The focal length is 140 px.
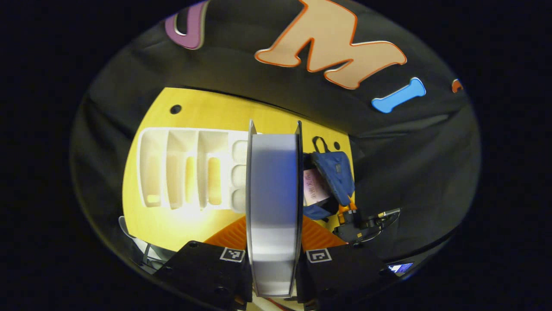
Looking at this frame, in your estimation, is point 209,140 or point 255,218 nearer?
point 255,218

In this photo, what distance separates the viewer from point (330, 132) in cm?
76.9

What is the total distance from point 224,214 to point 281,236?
44.7 cm

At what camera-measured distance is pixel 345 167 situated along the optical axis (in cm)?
60.5

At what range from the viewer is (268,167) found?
0.307 ft

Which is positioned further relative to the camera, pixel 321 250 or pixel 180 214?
pixel 180 214

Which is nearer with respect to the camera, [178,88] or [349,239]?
[349,239]

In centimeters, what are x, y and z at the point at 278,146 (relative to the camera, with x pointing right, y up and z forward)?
(0.1, 1.0, 9.8)

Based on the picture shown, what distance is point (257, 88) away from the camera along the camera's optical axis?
1.484 ft

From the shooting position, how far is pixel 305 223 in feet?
0.360

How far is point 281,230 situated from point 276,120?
61.7 centimetres

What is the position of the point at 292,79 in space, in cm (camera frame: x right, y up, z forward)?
(5.2, 28.5, 37.1)

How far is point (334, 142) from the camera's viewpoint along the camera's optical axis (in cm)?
76.0

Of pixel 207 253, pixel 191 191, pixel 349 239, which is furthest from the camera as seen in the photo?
pixel 191 191

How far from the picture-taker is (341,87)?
14.37 inches

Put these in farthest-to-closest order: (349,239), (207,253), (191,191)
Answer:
(191,191), (349,239), (207,253)

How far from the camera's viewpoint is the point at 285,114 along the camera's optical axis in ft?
2.219

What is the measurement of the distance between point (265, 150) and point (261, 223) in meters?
0.058

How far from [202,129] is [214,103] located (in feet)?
1.041

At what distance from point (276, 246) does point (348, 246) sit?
5.0 cm

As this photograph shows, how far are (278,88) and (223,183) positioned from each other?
0.441 metres

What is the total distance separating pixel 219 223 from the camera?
42.6cm

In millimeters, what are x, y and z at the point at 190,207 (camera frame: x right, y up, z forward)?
(-309, -204, 399)
